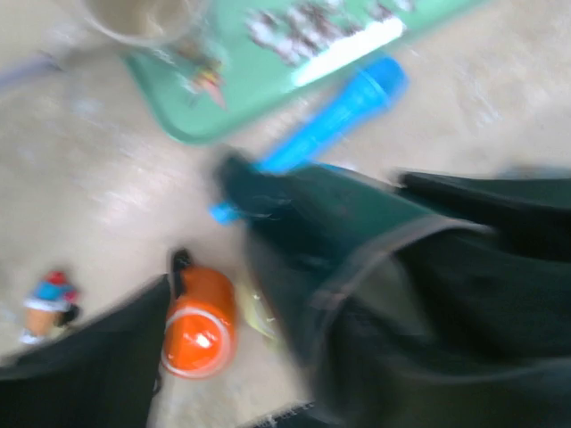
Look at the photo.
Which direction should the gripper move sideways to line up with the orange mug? left
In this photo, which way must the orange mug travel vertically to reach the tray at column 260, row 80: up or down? up
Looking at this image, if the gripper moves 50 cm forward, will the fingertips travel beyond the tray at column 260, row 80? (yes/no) yes
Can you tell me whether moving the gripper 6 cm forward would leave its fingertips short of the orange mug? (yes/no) yes
